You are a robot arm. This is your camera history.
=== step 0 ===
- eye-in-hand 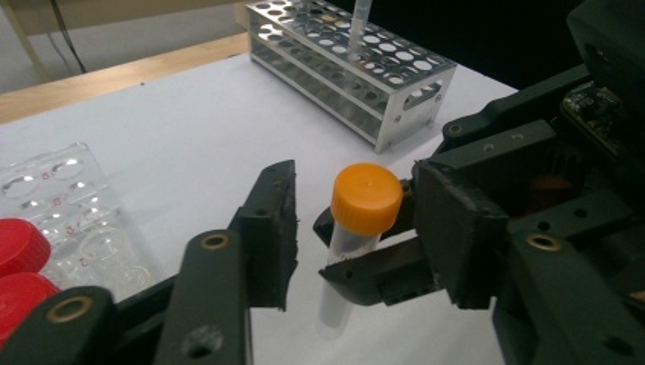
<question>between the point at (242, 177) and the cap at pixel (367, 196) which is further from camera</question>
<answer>The point at (242, 177).</answer>
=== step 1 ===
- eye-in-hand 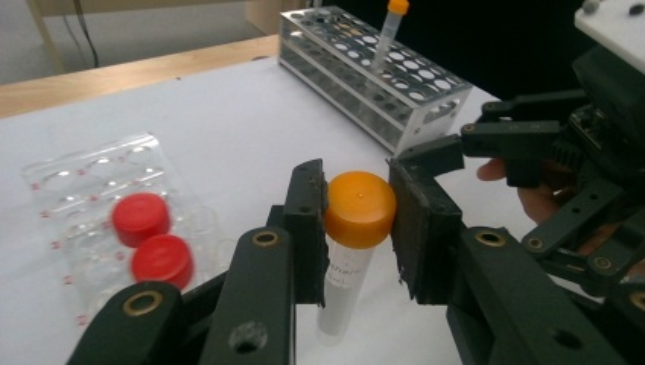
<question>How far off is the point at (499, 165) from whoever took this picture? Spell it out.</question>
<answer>Twenty-one centimetres.</answer>
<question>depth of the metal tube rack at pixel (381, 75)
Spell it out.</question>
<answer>Thirty-six centimetres.</answer>
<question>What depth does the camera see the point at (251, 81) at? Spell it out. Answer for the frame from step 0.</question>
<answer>Forty-two centimetres.</answer>
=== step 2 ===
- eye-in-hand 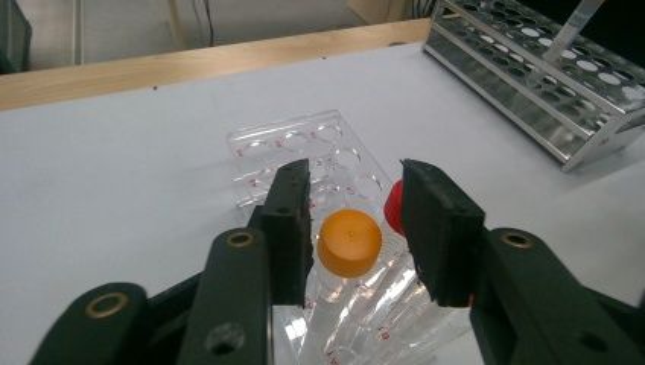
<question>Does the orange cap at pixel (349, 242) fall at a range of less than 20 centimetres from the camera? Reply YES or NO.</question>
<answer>YES.</answer>
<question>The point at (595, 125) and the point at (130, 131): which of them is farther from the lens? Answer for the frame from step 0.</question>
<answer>The point at (130, 131).</answer>
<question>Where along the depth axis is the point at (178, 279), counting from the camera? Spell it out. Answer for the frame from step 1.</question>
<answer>Twelve centimetres.</answer>
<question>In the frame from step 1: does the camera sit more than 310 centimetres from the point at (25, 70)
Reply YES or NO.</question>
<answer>NO.</answer>
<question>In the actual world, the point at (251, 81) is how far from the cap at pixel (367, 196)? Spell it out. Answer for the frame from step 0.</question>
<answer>Thirty-six centimetres.</answer>
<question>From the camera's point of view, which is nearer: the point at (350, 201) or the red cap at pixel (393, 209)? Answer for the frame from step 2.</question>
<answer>The red cap at pixel (393, 209).</answer>
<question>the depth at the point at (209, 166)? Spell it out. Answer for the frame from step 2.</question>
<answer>Twenty-eight centimetres.</answer>
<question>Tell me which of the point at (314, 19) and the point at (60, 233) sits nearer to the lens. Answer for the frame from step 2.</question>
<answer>The point at (60, 233).</answer>
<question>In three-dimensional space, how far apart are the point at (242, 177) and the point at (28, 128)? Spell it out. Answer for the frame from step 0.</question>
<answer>Twenty-two centimetres.</answer>
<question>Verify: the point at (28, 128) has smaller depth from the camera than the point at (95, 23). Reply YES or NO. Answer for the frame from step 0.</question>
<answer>YES.</answer>
